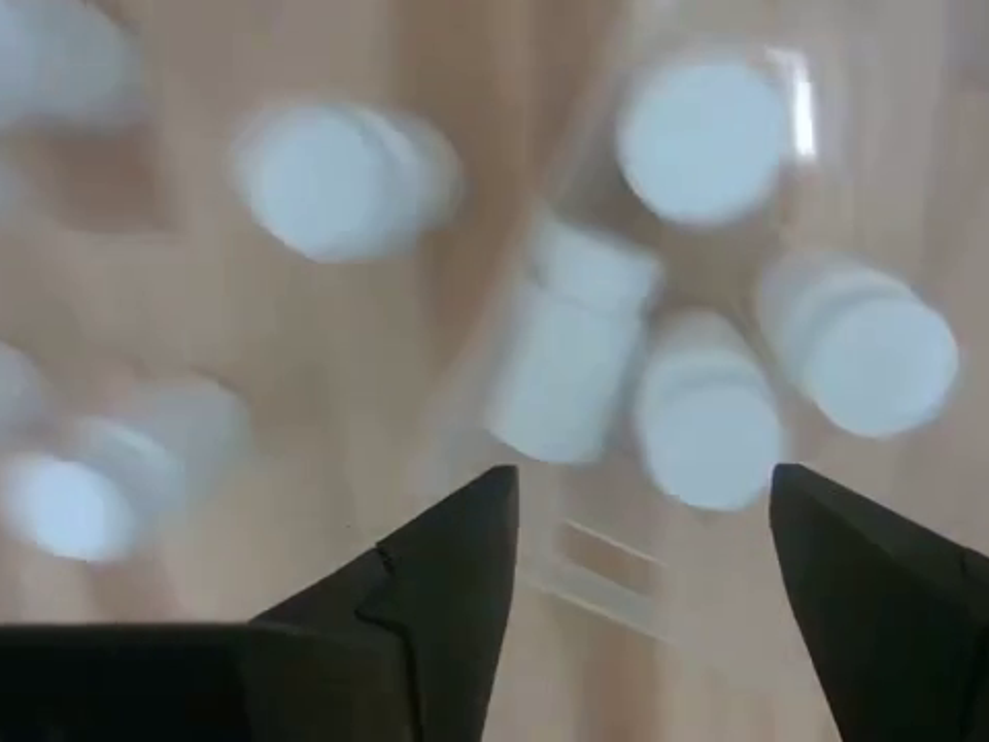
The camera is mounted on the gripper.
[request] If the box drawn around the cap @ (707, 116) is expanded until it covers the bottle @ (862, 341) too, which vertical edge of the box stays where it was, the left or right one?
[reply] Left
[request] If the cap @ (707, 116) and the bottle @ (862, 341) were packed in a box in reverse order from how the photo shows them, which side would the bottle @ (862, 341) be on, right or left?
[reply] Left
